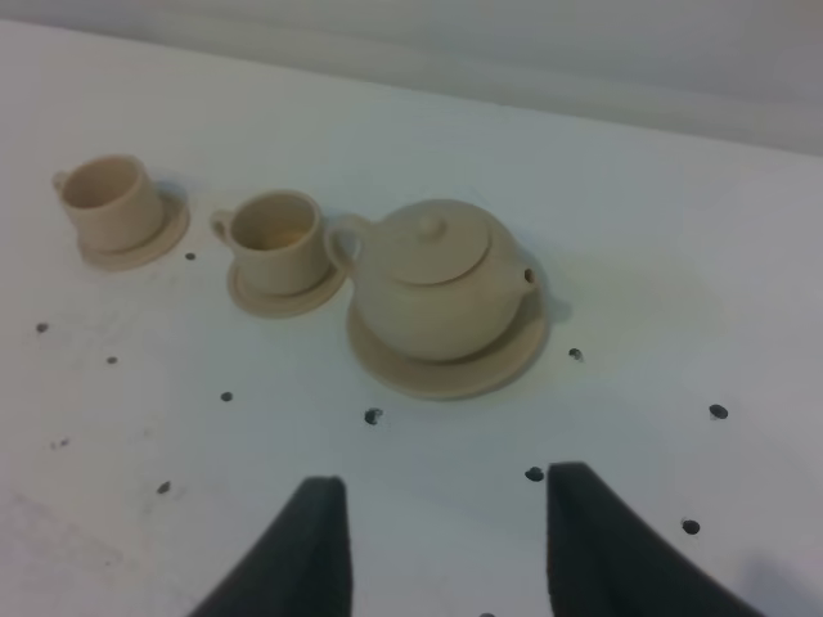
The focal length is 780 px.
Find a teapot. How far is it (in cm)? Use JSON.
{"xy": [439, 270], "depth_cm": 36.5}
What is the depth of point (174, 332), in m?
0.452
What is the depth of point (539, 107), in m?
0.571
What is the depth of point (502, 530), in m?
0.351
